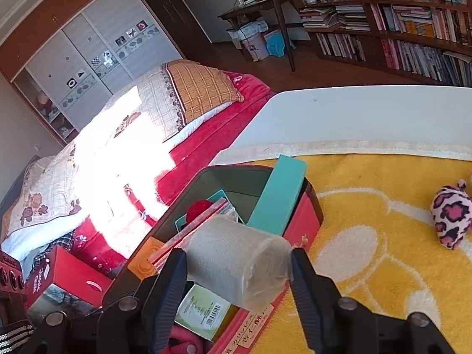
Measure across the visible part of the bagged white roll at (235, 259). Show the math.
Real span ≈ 3.4 cm
Edge pixels: (221, 297), (249, 227)
Span in pixels = √((249 − 221)² + (297 − 227)²) = 75 px
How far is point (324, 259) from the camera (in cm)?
24.5
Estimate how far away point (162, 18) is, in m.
4.314
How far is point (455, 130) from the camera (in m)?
0.253
